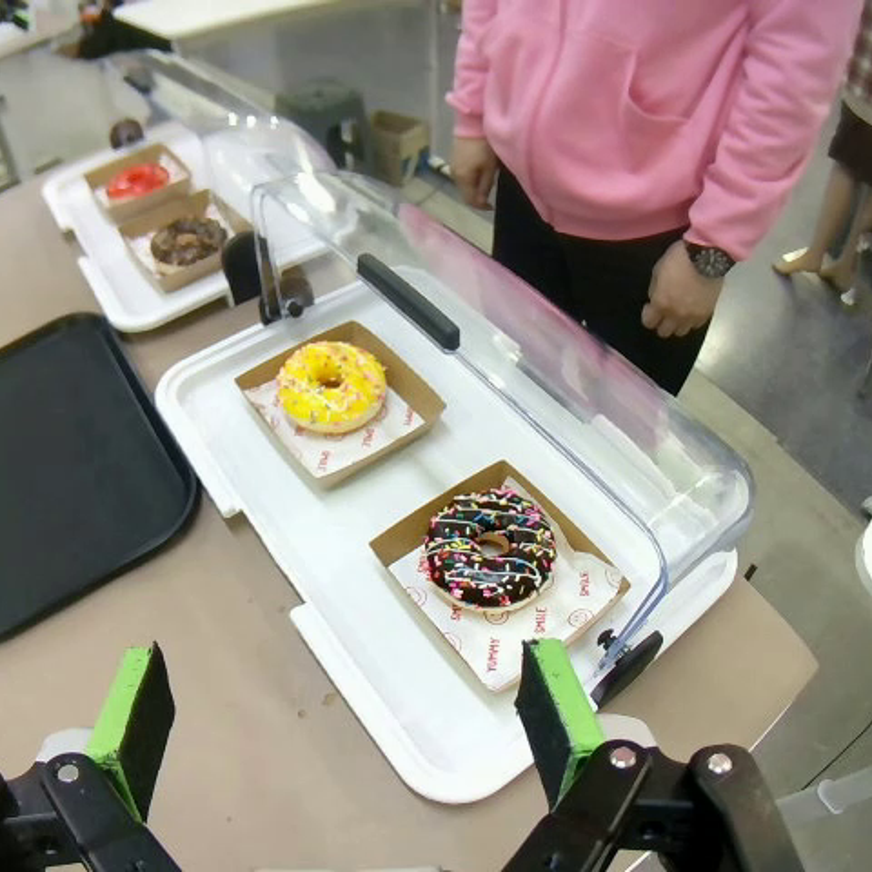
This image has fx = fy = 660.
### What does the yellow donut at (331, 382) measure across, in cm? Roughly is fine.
9 centimetres.

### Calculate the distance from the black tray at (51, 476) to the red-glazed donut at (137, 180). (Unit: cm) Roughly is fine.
48 centimetres.

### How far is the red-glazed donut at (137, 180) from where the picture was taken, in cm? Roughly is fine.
82 centimetres.

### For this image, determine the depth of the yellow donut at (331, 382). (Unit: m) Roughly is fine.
0.56 metres.

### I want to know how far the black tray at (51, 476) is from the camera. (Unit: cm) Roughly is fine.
55 centimetres.

